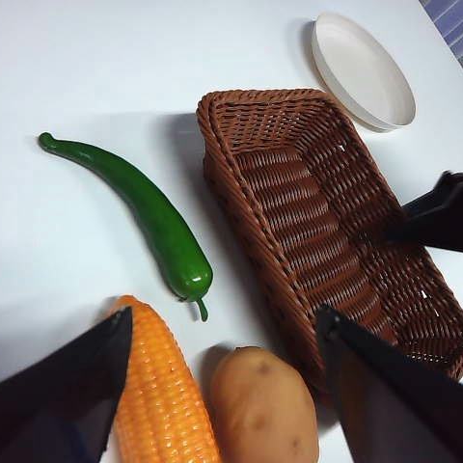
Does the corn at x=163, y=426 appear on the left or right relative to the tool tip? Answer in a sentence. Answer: For the corn at x=163, y=426, it's left.
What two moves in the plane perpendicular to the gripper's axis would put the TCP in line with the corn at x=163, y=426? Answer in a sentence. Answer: The gripper should go 3.3 cm left and 10.6 cm down.
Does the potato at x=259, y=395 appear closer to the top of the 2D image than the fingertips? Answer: No.
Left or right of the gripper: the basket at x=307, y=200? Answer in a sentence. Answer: Pretty sure it's right.
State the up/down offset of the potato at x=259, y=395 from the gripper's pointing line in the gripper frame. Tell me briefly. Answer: Estimate: 11.4 cm down.
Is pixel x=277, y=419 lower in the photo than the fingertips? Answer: Yes.
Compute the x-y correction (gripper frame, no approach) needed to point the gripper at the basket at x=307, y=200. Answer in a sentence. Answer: You'd move 8.2 cm right and 5.2 cm down.
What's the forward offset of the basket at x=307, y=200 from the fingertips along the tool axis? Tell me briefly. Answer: 30.9 cm along the approach axis.
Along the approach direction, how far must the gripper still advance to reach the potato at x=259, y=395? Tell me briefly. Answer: Estimated 9.9 cm.
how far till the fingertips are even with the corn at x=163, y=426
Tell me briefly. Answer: 6.6 cm or so.
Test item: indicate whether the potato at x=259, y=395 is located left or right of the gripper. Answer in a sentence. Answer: It's right for the potato at x=259, y=395.
